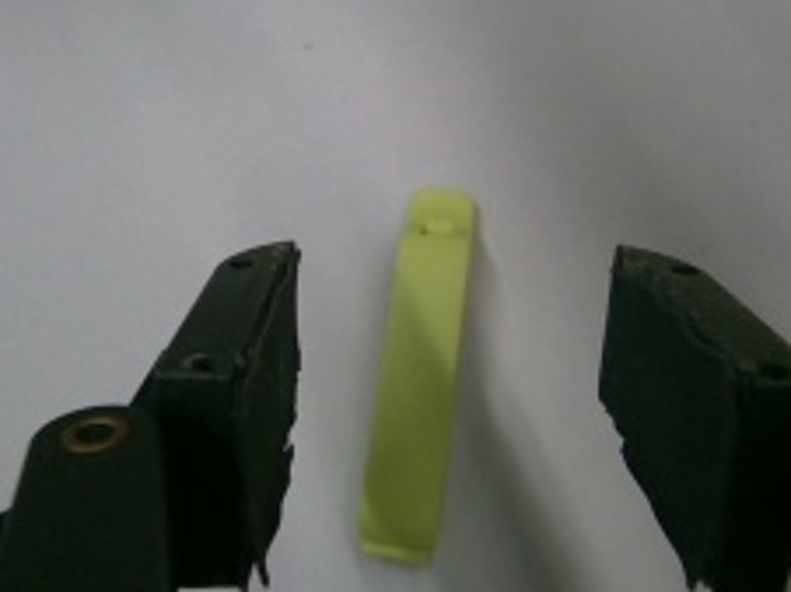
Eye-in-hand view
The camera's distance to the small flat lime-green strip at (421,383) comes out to 5.2 inches.
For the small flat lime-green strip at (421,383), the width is 0.5 inches.
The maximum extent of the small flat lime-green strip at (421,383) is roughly 2.6 inches.
